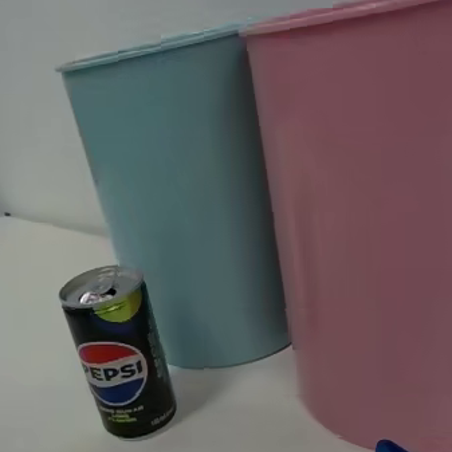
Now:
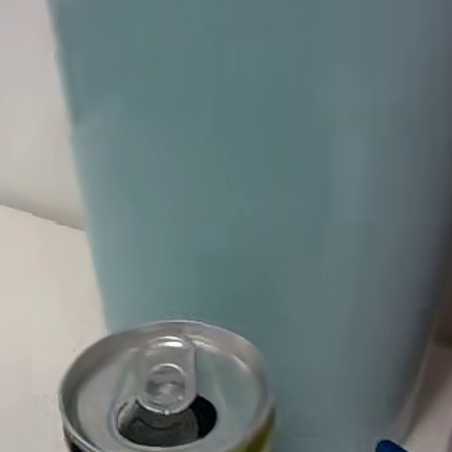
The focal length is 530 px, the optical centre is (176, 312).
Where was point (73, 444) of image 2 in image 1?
[63, 307]
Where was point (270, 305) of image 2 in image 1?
[165, 261]
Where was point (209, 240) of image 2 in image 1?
[133, 232]
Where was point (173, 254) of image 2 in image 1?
[122, 241]
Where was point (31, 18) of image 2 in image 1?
hidden
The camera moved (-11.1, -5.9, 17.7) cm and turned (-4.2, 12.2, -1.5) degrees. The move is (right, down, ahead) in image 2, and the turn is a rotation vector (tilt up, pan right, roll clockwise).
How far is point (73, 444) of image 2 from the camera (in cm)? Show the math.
In image 1: (63, 307)
Lens distortion: small
Corrected for the turn = (63, 307) rotated by (4.2, -12.2, 1.5) degrees = (-63, 261)
Disparity in y = 261 - 444 = -183 px
Pixels from centre = 261 - 312 = -51 px
Depth = (focal length · move down - pixels from centre · move ahead) / disparity = (530 · (-5.9) - (-51) · 17.7) / (-183) = (-3127 - (-902.7)) / (-183) = -2224.3 / (-183) = 12.2 cm
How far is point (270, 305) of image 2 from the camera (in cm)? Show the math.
In image 1: (165, 261)
Lens distortion: small
Corrected for the turn = (165, 261) rotated by (4.2, -12.2, 1.5) degrees = (51, 218)
Disparity in x = 51 - 270 = -219 px
Pixels from centre = 51 - 176 = -125 px
Depth = (focal length · move right - pixels from centre · move ahead) / disparity = (530 · (-11.1) - (-125) · 17.7) / (-219) = (-5883 - (-2212.5)) / (-219) = -3670.5 / (-219) = 16.8 cm
